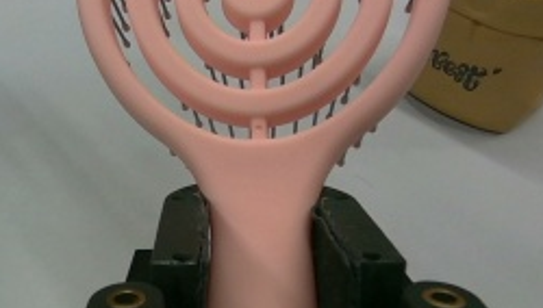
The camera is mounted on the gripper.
which one is more distant the spot at pixel [350, 183] or the spot at pixel [66, 248] the spot at pixel [350, 183]
Give me the range from the camera to the spot at pixel [5, 137]. Round it. Write numbers in words. twenty-seven centimetres
Is the spot at pixel [502, 274] less than 9 centimetres away from where the picture was taken? Write 1 for yes and 0 for no. 0
